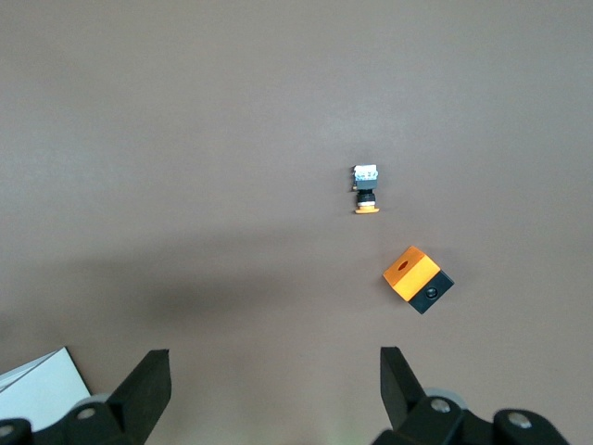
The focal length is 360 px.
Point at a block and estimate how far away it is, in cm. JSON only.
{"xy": [414, 275], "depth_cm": 54.5}
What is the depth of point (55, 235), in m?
0.623
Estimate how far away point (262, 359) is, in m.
0.650
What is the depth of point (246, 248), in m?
0.621
